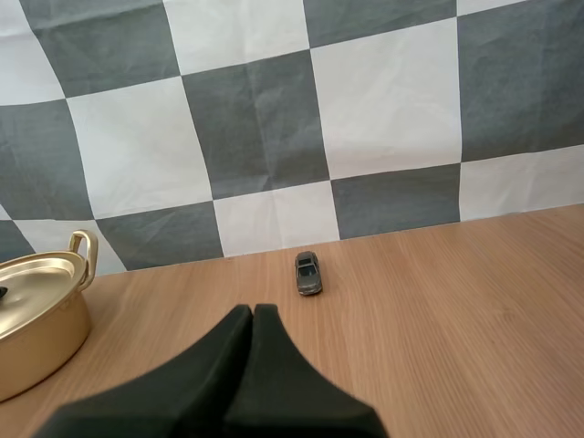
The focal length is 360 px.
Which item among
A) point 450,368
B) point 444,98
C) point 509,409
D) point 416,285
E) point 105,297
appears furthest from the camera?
point 105,297

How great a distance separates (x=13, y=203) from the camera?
1.616ft

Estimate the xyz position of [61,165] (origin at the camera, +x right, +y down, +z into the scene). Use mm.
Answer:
(-303, -74, 456)

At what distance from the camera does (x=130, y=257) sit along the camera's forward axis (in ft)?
1.599

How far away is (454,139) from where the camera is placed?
411 millimetres

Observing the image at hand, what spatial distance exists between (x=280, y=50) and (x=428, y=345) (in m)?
0.341

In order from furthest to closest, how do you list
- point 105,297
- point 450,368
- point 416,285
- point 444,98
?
point 105,297 → point 444,98 → point 416,285 → point 450,368

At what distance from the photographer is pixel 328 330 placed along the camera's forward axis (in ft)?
1.057

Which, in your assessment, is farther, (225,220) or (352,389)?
(225,220)

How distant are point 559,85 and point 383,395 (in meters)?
0.369

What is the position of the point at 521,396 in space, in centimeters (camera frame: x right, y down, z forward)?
(15.4, 11.8, 23.7)

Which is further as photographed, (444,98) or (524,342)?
(444,98)

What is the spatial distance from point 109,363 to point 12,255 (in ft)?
1.163

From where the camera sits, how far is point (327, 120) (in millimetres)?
422

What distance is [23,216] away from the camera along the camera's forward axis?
19.70 inches

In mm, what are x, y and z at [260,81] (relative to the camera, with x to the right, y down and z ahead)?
(-40, -166, 415)

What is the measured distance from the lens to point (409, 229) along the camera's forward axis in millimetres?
459

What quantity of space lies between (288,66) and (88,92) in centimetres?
24.8

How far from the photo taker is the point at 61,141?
449mm

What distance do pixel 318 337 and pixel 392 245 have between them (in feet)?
0.552

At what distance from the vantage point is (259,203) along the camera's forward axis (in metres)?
0.464

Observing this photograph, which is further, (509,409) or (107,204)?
(107,204)

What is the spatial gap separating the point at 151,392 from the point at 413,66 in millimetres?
418
